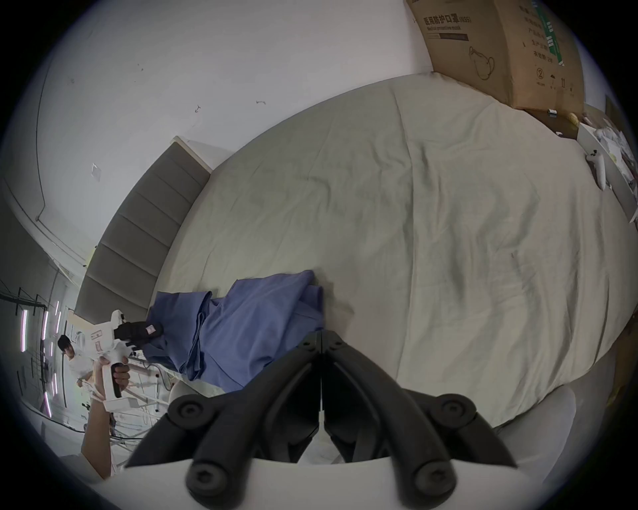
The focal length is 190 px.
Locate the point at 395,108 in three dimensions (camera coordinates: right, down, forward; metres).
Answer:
(0.226, -0.434, 0.415)

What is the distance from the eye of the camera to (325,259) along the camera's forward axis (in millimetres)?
275

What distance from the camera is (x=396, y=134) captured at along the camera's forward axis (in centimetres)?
34.5

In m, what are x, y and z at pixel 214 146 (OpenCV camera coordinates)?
(-0.677, -0.705, 0.974)

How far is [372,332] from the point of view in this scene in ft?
0.645

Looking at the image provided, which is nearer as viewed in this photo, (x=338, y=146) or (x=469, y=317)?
(x=469, y=317)

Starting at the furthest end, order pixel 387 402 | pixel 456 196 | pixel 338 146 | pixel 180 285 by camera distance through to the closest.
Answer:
pixel 180 285, pixel 338 146, pixel 456 196, pixel 387 402

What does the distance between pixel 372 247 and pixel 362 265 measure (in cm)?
2.9

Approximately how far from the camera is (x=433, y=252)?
204 mm

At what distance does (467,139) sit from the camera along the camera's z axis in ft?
0.820

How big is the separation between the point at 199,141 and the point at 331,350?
1394 mm

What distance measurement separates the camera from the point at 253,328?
22.4cm

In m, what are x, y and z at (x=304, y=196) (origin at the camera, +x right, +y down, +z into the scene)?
(-0.029, -0.121, 0.375)

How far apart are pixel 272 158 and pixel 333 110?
0.320 m

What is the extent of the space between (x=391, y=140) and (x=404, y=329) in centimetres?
37.0

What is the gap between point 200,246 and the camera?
52.9 cm

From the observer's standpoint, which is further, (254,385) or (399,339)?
(399,339)

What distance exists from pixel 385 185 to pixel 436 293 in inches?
7.55

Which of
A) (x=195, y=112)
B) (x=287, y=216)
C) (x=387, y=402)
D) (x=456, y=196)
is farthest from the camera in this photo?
(x=195, y=112)

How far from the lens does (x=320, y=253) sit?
0.284 metres

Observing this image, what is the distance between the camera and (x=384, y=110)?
1.417ft

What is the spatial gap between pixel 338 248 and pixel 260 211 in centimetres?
25.2

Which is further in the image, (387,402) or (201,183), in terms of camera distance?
(201,183)
